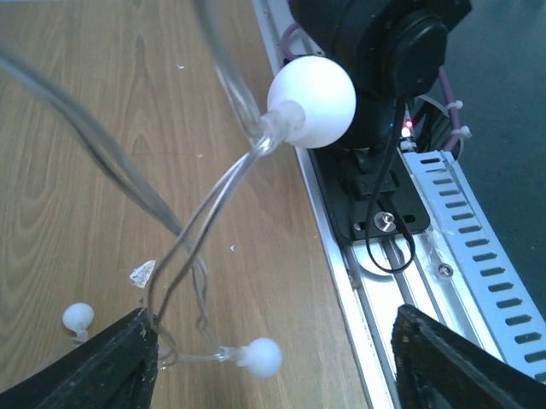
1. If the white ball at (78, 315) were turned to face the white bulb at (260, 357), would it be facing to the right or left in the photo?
Right
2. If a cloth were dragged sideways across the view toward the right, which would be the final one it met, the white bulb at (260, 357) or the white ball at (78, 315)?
The white bulb
